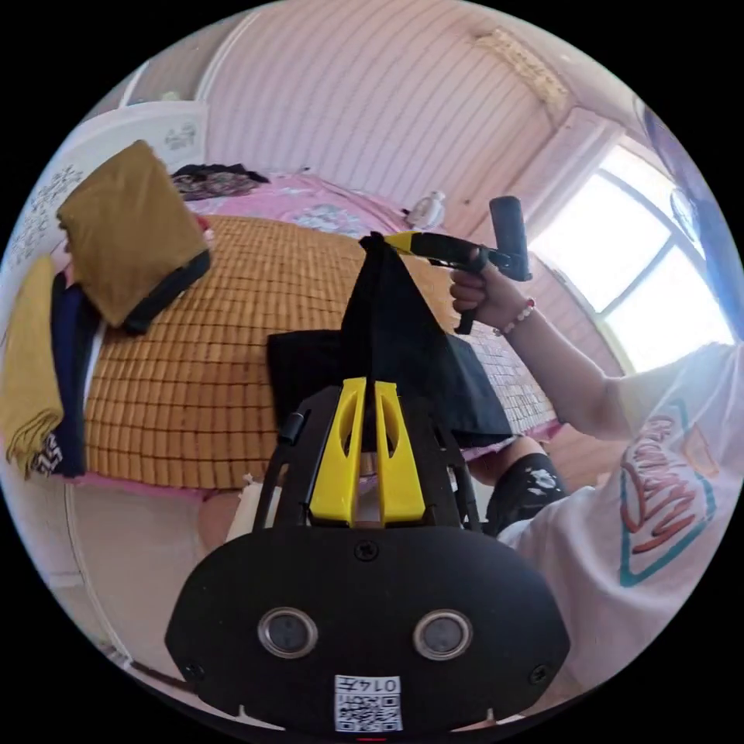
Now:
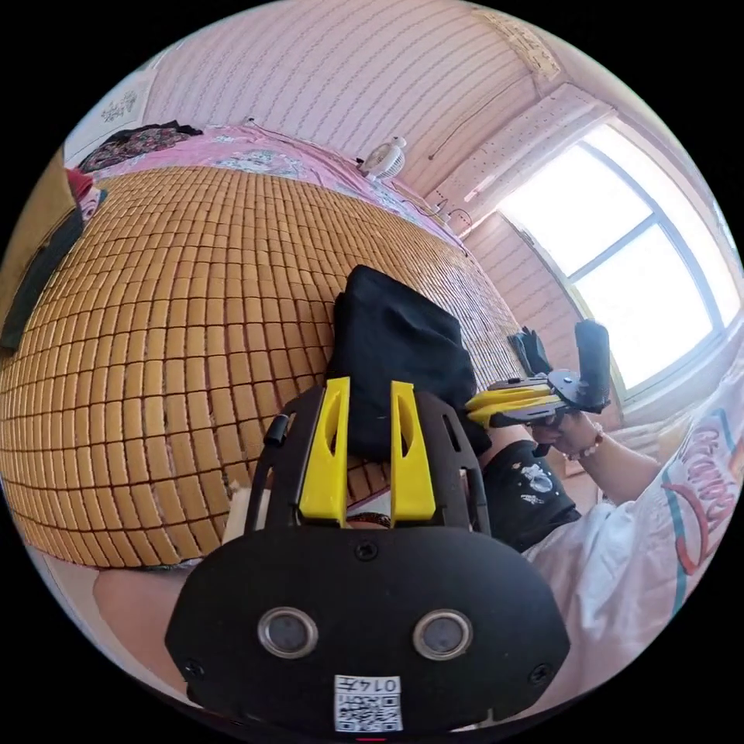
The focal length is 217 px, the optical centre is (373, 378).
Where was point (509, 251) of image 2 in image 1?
[542, 291]
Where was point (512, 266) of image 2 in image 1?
[546, 306]
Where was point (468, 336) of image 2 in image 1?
[498, 373]
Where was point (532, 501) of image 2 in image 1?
[536, 493]
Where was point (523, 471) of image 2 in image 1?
[532, 473]
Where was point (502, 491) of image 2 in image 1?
[515, 486]
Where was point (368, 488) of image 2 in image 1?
hidden
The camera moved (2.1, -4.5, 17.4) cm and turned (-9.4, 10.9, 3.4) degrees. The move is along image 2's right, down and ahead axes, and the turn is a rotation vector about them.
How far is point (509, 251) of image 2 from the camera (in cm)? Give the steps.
Same point in image 1: (542, 291)
Lens distortion: too large to triangulate
Depth ≈ 142.6 cm
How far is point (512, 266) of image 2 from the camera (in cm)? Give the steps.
Same point in image 1: (546, 306)
Lens distortion: too large to triangulate
Depth ≈ 144.0 cm
